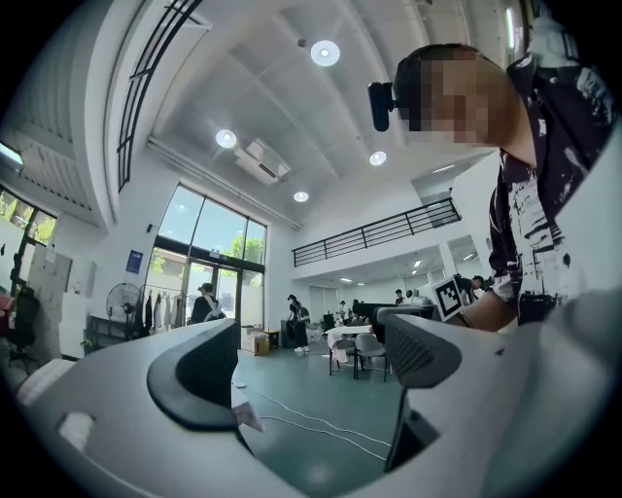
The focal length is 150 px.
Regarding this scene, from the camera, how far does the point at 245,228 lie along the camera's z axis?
487.2cm

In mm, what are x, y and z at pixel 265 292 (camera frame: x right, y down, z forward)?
(-1593, 1499, 4686)

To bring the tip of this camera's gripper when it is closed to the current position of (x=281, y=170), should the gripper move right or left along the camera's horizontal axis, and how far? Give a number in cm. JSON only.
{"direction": "left", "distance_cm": 99.6}

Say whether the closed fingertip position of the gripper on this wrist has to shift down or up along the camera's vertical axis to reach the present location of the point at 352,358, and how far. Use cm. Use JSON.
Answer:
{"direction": "down", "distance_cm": 185.9}

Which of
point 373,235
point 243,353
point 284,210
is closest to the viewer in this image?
point 243,353

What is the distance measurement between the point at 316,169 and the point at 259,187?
2199 millimetres

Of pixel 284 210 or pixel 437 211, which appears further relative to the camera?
pixel 284 210

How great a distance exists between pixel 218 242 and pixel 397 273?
6646 millimetres

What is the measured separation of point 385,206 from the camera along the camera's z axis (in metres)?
4.56

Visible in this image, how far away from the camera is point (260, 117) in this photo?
3115mm

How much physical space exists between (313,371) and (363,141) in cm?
631.4

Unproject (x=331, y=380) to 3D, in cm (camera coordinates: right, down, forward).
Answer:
(28.8, 208.5, 182.8)

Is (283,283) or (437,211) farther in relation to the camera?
(283,283)

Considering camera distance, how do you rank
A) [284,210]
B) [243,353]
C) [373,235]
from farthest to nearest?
[284,210]
[373,235]
[243,353]

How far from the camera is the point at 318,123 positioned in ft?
11.87

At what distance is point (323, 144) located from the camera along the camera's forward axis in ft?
14.03

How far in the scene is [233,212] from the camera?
461.5 cm

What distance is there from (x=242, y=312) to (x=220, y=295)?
2.819ft

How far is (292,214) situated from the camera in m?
6.37

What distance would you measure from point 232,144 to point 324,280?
5704 mm

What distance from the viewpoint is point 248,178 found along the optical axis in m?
4.61

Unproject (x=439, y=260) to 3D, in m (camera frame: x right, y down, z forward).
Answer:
(4.718, 0.472, 4.507)

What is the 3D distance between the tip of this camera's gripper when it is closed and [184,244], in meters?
4.39

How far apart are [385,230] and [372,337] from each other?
345.9 centimetres

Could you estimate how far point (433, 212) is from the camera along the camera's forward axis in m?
3.74

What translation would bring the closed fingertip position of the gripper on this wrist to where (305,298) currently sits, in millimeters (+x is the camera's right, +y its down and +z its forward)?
(-340, 2105, 5968)
